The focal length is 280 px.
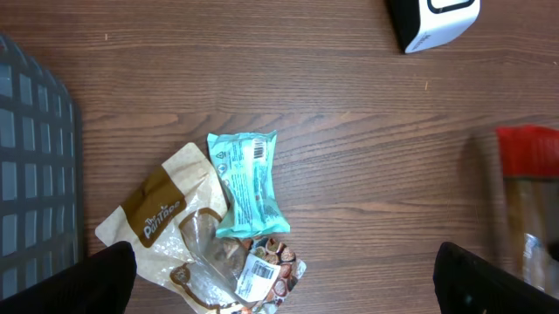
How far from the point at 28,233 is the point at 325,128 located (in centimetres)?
31.6

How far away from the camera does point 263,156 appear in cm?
33.8

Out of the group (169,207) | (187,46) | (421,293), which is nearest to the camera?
(169,207)

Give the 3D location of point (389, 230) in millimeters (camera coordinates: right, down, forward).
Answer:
(147, 99, 383)

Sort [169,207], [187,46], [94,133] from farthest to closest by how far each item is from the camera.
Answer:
[187,46], [94,133], [169,207]

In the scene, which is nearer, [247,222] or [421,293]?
[247,222]

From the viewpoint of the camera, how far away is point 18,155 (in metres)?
0.205

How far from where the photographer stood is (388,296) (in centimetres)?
37.7

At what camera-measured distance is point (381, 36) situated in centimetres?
40.3

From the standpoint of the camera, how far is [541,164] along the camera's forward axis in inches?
12.21

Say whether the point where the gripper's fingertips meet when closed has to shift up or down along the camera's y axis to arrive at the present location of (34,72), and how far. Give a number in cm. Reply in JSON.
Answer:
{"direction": "up", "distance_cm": 10.6}

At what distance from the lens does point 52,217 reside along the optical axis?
24.7 cm

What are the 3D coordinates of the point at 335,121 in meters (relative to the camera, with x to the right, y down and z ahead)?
(0.073, -0.049, 0.383)

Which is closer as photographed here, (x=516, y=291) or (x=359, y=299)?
(x=516, y=291)

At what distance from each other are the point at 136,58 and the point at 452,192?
0.461 m

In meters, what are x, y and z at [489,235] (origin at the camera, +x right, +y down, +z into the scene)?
(0.302, 0.113, 0.406)

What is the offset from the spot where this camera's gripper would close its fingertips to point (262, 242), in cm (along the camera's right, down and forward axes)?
(-2.1, 6.6, 23.6)

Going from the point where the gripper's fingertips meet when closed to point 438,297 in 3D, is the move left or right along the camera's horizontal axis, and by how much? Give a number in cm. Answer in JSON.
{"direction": "right", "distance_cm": 5.1}

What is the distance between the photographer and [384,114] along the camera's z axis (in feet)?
1.294

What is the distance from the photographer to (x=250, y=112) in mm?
366

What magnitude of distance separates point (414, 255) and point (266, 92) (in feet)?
0.979

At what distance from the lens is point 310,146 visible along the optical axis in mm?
375

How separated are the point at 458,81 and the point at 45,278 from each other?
538mm

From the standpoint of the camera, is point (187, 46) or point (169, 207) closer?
point (169, 207)

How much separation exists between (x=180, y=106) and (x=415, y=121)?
0.320 meters

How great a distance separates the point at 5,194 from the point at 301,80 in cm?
31.3

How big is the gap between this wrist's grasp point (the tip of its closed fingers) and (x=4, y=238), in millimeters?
204
